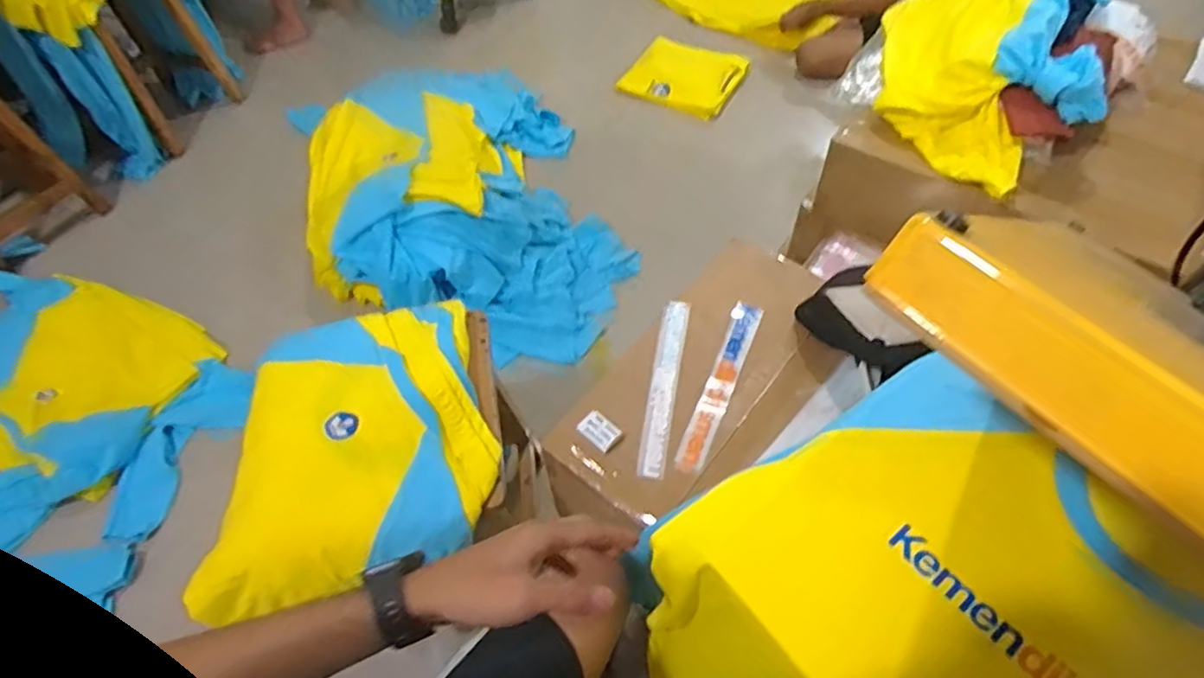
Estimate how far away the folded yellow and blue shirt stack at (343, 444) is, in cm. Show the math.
Opposite edges: (472, 313), (193, 620)
Real size ~ 51.1 cm
Size in the image = sqrt((472 - 193)**2 + (620 - 313)**2) = 415 px
Focal length ~ 650 px
Depth = focal length * real size / size in the image = 650 * 51.1 / 415 = 80.0 cm
